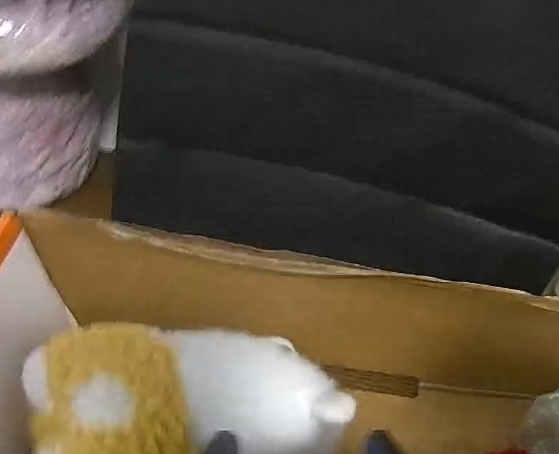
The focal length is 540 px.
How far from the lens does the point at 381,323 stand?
0.227 meters

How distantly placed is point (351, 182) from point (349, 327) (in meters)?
0.082

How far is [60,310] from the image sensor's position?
221 millimetres

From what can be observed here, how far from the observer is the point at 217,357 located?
0.614 ft

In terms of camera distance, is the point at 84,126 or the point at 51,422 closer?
the point at 51,422

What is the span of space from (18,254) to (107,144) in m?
0.178

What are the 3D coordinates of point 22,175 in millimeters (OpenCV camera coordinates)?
(-151, -34, 295)

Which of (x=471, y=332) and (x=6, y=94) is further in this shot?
(x=6, y=94)

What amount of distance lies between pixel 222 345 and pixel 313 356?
62mm

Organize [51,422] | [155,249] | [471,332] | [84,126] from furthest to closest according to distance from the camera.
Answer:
1. [84,126]
2. [471,332]
3. [155,249]
4. [51,422]

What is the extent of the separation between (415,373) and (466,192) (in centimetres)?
9.7

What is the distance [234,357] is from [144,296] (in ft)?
0.172

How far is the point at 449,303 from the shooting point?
0.723ft

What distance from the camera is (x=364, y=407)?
0.238 meters

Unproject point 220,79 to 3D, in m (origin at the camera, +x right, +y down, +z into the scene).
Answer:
(-0.028, -0.071, 0.252)

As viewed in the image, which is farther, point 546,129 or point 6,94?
point 6,94

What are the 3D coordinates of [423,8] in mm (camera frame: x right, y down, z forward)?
(62, -100, 224)

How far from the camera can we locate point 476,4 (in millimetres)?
219

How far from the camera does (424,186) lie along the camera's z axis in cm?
27.3

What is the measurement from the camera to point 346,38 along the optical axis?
0.237 metres

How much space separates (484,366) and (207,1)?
214mm

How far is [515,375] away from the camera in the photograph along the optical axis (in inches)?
9.70

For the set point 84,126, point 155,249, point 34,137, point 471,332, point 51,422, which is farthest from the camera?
point 84,126
